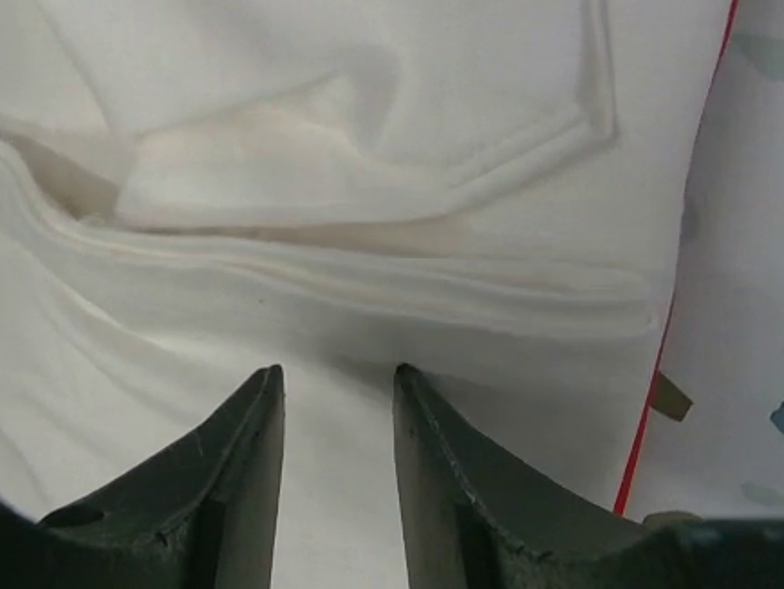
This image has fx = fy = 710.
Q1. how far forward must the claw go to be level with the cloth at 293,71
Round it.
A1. Approx. 0.04 metres.

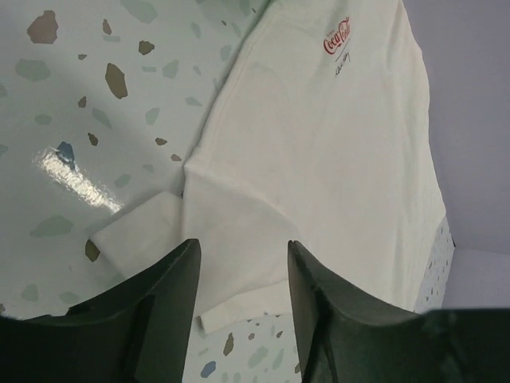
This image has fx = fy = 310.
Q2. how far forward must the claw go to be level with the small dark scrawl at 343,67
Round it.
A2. Approx. 0.30 metres.

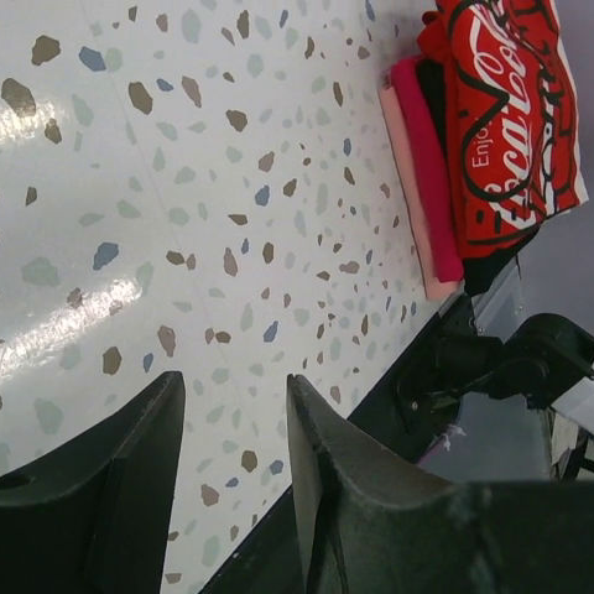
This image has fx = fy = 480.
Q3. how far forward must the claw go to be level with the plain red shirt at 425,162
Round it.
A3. Approx. 0.33 metres.

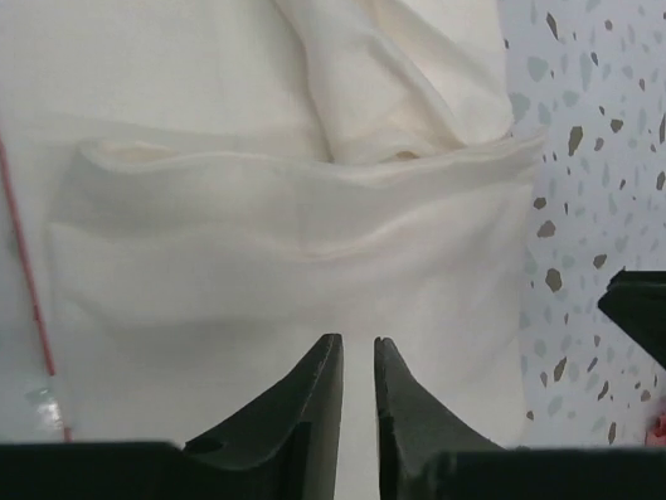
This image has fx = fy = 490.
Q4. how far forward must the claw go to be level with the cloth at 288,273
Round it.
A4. Approx. 0.06 metres.

